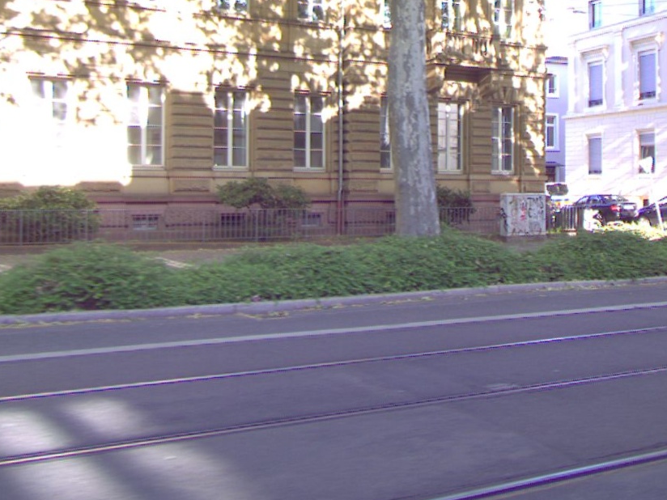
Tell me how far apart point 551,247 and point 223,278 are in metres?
6.39

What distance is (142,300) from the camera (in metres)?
10.1

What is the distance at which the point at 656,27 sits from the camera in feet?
123

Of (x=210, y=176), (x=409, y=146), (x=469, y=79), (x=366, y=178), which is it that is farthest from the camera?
(x=469, y=79)

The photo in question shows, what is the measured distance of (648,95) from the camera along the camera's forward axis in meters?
38.3

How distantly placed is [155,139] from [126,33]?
504 cm

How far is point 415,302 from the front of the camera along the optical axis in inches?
419

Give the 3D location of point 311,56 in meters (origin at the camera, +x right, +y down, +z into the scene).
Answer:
(-0.67, -5.62, 23.66)

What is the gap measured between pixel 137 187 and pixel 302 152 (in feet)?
16.9

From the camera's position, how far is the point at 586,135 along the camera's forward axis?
42788 millimetres

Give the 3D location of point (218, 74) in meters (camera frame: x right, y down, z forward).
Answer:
(-3.27, -4.82, 22.43)

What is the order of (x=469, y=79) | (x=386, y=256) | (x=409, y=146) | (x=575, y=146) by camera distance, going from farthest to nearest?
(x=575, y=146), (x=469, y=79), (x=409, y=146), (x=386, y=256)

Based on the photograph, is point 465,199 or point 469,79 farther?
point 469,79

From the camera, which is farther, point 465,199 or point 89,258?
point 465,199

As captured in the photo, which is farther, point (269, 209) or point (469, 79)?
point (469, 79)

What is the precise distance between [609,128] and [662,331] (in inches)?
1382

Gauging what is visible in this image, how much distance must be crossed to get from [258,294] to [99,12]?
512 inches

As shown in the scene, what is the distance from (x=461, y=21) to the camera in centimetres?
2580

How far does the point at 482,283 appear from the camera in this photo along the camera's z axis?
1238 cm

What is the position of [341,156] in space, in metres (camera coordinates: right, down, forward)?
(0.27, -2.74, 24.18)

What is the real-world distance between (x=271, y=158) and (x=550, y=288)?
12.5 m

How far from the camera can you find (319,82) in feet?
78.3

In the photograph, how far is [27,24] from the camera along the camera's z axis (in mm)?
19921
